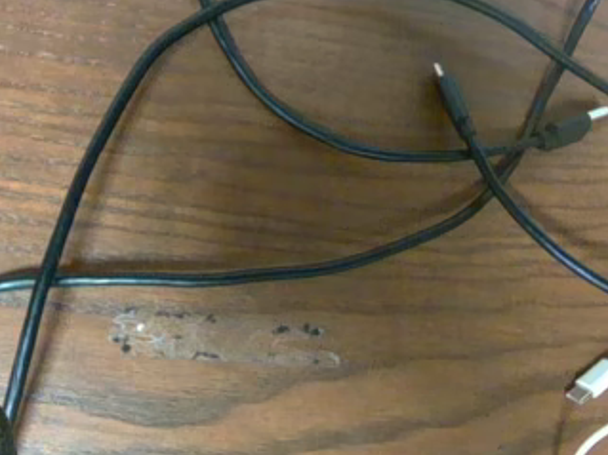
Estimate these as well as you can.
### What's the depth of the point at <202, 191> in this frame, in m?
0.225 m

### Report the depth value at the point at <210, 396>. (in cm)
21.4 cm

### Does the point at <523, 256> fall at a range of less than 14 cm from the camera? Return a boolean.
False

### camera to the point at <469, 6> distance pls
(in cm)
26.2 cm

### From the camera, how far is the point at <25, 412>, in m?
0.200 m

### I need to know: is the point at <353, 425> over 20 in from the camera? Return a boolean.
False

